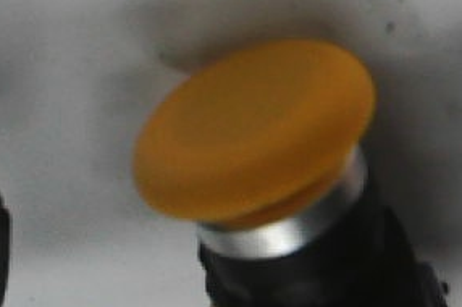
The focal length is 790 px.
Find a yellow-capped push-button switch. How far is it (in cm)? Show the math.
Pixel: (259, 131)
Opposite edges: (145, 198), (367, 75)
Size in pixels = sqrt((367 - 145)**2 + (198 - 75)**2) = 254 px
Actual size ~ 3.7 cm
Distance = focal length * actual size / size in pixels = 790 * 3.7 / 254 = 11.5 cm
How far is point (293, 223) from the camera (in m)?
0.111
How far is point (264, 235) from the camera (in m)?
0.112
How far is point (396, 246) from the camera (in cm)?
13.3
